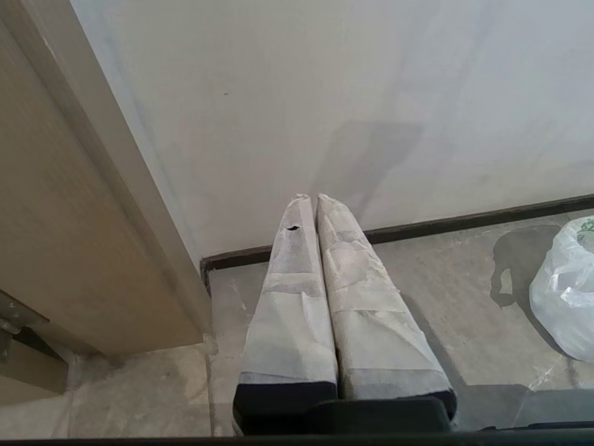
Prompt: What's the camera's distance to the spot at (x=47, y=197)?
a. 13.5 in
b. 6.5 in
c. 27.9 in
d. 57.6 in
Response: a

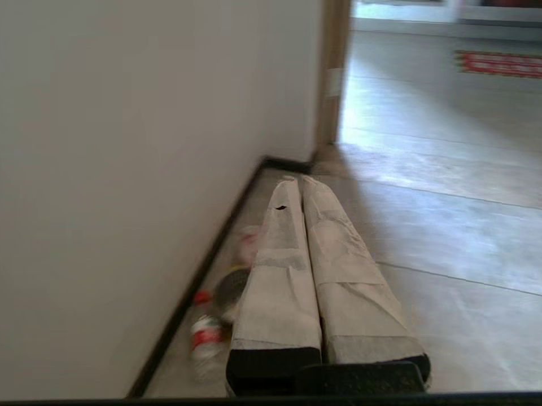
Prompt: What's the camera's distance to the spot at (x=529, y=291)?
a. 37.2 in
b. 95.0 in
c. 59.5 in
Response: a

